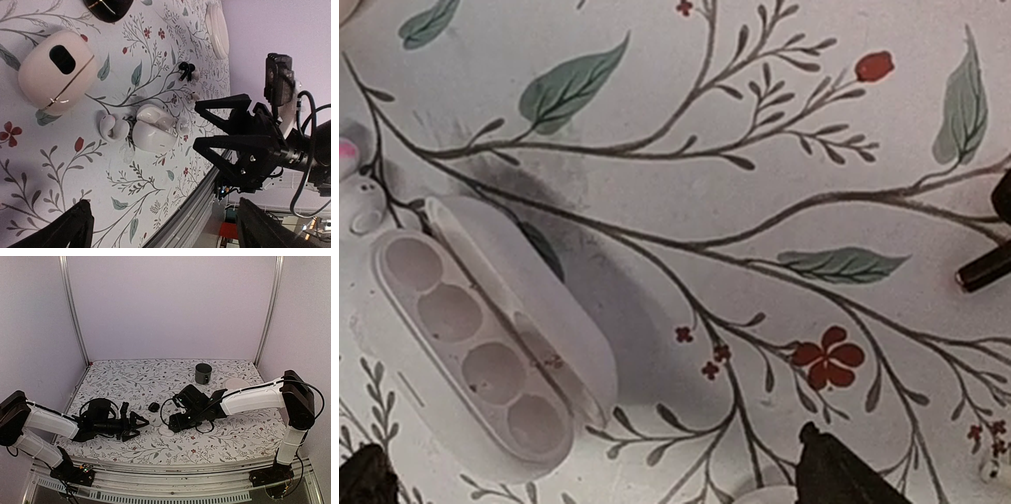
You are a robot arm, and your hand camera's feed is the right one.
Only counting the approach direction, the open white charging case at pixel (473, 356) is forward of the fingertip plane by 3 cm.
To center the white earbud at pixel (346, 193) on the tool axis, the gripper moves 6 cm to the left and 2 cm up.
To grasp the open white charging case at pixel (473, 356), the jaws have to slide left.
The approach depth from the fingertips to the white earbud at pixel (346, 193) is about 7 cm.
